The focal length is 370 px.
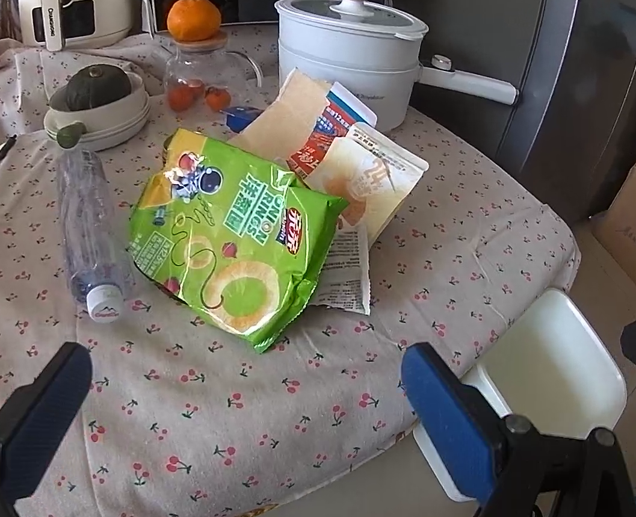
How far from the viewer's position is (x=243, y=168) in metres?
0.293

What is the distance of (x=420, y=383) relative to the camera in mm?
104

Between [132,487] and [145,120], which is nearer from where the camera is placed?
[132,487]

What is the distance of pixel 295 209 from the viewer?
0.906 feet

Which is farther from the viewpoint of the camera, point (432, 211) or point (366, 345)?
point (432, 211)

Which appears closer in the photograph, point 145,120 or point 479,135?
point 145,120

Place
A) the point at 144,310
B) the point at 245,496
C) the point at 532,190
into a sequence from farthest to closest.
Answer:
the point at 532,190
the point at 144,310
the point at 245,496

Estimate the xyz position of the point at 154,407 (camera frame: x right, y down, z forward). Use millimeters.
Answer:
(-117, 114, 242)

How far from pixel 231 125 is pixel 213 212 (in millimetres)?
218

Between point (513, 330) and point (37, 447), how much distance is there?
0.603m

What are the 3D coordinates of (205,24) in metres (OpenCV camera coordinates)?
(-0.146, -0.335, 0.434)

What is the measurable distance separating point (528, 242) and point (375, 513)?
1.462 feet

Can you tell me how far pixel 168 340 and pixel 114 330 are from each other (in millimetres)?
49

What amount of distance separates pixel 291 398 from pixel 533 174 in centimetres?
66.7

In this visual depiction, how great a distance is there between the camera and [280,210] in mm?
282

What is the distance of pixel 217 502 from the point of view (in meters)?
0.220

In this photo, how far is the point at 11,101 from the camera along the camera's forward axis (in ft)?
1.466

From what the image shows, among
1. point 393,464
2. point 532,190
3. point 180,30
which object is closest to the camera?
point 180,30

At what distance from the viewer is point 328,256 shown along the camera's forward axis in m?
0.305

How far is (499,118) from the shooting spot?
0.646 metres

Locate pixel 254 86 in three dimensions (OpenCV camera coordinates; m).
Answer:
(-0.106, -0.314, 0.618)

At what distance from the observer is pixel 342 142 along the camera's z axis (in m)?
0.360

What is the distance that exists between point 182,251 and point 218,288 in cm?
4.7
